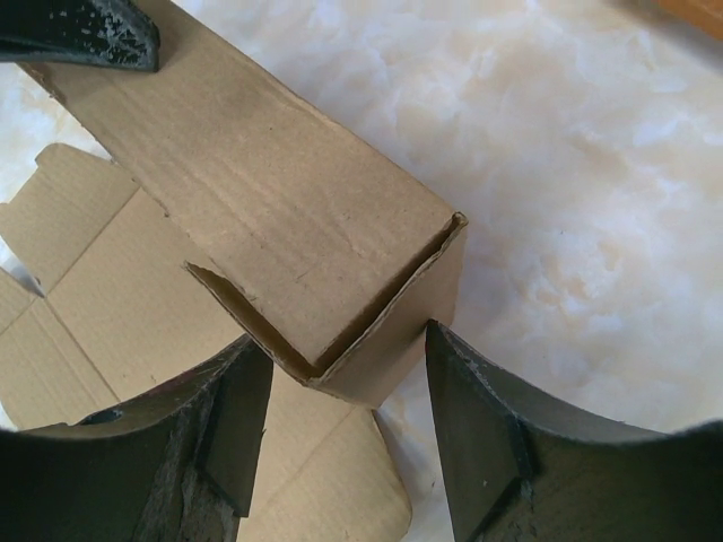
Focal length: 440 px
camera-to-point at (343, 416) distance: 18.8 centimetres
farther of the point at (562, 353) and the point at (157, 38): the point at (562, 353)
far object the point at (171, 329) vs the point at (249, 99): the point at (171, 329)
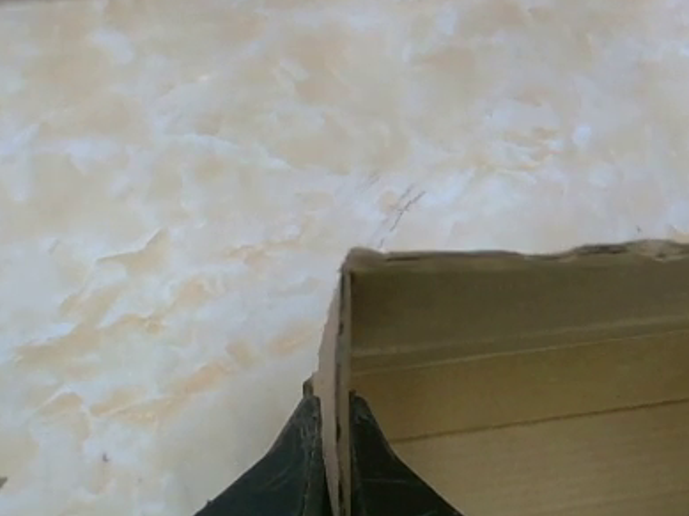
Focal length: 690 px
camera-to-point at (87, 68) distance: 30.7 centimetres
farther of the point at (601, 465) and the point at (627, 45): the point at (627, 45)
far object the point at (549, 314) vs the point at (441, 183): the point at (441, 183)
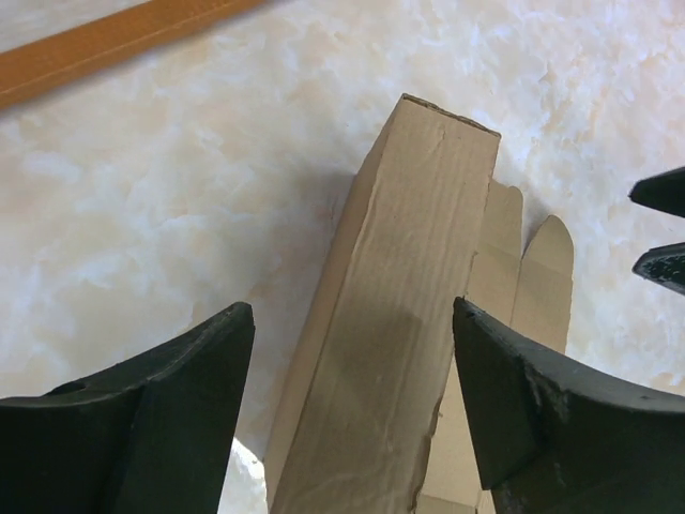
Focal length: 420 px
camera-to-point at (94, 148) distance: 22.0 centimetres
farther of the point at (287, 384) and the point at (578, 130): the point at (578, 130)
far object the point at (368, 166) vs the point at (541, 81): the point at (541, 81)
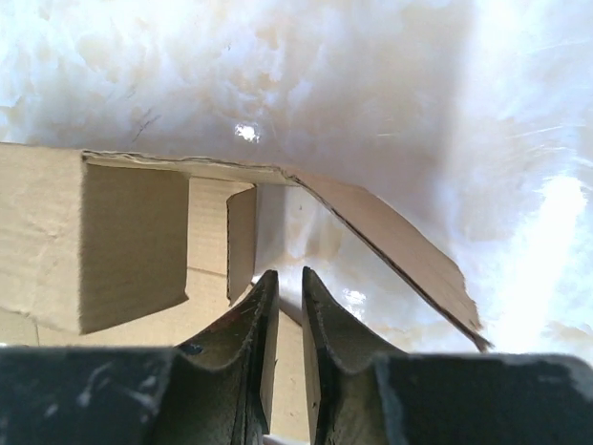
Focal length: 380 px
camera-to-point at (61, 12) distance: 20.2 centimetres
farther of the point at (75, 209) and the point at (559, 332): the point at (559, 332)
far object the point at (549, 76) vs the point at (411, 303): the point at (411, 303)
